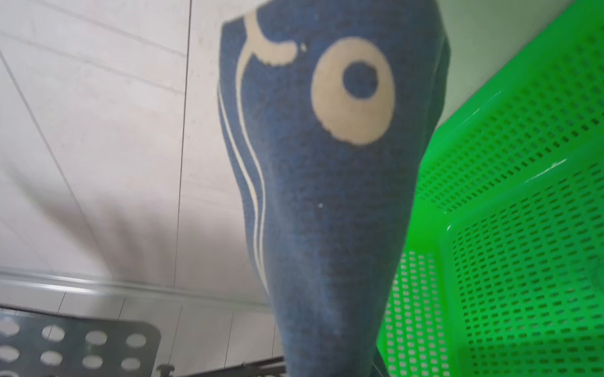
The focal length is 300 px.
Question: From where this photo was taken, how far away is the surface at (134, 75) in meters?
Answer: 0.267 m

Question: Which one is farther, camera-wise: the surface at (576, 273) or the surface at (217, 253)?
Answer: the surface at (217, 253)

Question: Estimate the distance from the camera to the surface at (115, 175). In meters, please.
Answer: 0.400 m

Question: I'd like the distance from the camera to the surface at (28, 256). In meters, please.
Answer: 0.683 m

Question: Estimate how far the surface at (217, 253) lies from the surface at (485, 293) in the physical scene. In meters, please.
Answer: 0.467 m

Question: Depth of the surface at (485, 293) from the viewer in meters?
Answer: 0.290 m

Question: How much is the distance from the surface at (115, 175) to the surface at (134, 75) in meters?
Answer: 0.178 m

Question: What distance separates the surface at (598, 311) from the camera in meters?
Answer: 0.200 m

